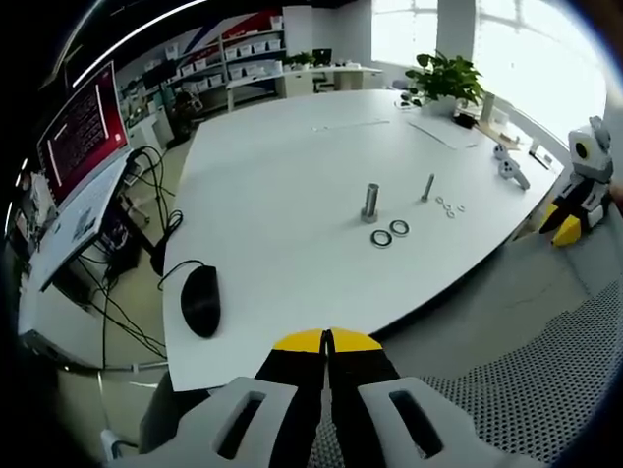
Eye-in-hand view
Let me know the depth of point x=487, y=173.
444mm.
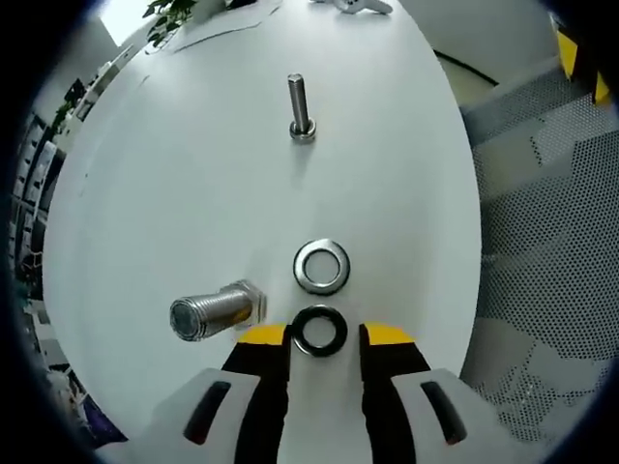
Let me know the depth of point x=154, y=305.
133mm.
